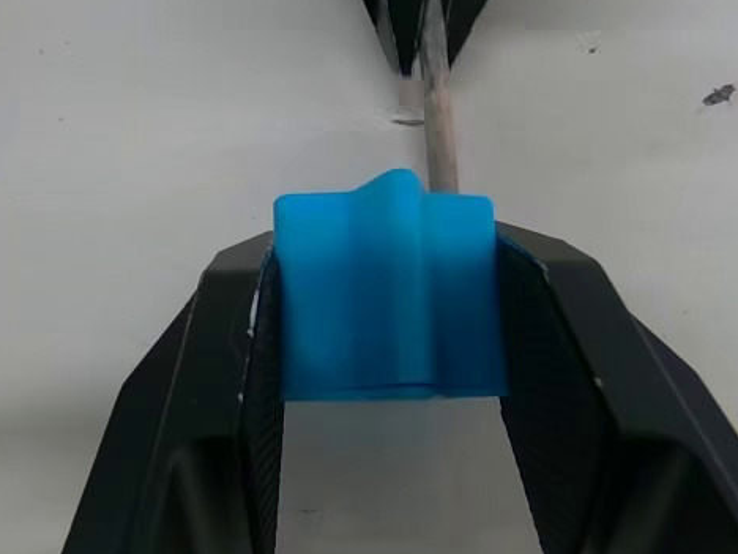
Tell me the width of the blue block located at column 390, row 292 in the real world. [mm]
Looks like 29 millimetres.

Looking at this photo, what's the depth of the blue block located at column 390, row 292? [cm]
I'd estimate 8.0 centimetres.

